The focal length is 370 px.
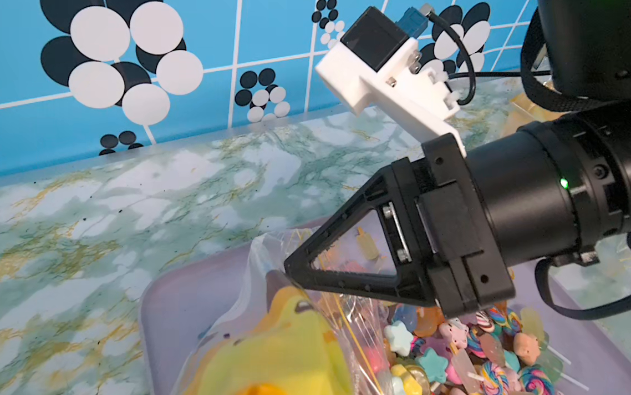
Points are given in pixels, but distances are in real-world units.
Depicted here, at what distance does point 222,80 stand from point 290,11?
117 mm

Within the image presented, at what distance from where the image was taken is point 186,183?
0.42 m

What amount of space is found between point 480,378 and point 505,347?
0.06 metres

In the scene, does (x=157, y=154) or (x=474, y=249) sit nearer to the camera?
(x=474, y=249)

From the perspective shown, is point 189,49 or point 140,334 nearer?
point 140,334

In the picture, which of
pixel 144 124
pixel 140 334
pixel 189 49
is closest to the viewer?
pixel 140 334

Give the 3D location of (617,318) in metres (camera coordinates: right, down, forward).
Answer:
(0.296, 0.111, 0.401)

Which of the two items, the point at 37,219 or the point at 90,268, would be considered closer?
the point at 90,268

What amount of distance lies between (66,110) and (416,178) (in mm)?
406

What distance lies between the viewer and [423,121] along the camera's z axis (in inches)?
7.50

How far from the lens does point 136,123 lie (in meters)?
0.45

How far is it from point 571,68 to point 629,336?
1.136 feet

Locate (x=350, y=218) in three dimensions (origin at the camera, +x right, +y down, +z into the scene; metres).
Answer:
(0.018, 0.010, 0.206)

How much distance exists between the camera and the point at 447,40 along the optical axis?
2.018 feet

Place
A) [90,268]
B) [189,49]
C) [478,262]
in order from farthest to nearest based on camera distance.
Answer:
[189,49] → [90,268] → [478,262]

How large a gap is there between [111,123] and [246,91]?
177 millimetres

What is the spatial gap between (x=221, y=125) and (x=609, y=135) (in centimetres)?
44.1

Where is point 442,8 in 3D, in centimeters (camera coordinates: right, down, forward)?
(18.8, -26.7, 56.7)

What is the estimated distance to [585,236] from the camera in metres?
0.17

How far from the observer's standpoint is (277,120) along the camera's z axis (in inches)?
21.41

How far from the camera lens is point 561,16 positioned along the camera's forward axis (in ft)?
0.50

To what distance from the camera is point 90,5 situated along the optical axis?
34.5cm

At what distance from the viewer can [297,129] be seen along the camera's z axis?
51.4 cm
